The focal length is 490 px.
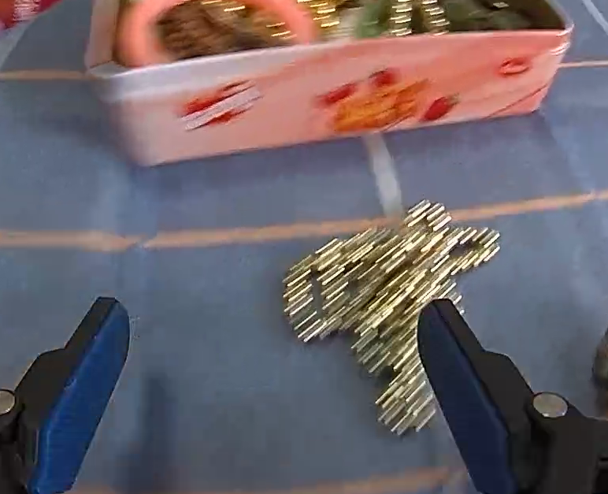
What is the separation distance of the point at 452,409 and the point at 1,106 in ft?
0.70

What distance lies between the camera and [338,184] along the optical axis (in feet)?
0.59

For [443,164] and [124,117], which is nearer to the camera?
[124,117]

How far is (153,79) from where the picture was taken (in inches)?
5.77

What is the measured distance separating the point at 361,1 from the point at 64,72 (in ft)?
0.53

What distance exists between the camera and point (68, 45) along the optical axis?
0.687 feet

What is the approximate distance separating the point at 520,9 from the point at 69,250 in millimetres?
229

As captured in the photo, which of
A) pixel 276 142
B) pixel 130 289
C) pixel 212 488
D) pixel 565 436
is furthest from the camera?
pixel 276 142

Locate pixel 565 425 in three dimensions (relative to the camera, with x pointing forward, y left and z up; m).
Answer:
(0.071, -0.045, -0.032)

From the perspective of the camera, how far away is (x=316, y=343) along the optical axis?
0.480 ft

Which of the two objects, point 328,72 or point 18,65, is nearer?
point 328,72

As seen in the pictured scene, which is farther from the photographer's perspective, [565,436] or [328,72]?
[328,72]

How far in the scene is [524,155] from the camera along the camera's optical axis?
19.1cm

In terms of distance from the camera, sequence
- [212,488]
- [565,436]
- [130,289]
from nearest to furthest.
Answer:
1. [565,436]
2. [212,488]
3. [130,289]

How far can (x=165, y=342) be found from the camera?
144 mm

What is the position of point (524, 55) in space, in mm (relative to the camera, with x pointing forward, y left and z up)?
(173, -93, 75)

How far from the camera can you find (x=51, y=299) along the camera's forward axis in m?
0.15

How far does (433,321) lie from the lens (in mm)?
109

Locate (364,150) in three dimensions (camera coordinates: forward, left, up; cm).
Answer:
(18.9, -2.4, 3.8)

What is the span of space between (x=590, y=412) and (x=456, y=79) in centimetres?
13.3

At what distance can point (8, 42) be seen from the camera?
20.7 centimetres

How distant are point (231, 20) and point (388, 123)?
3.21 inches

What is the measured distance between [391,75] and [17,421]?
0.16m
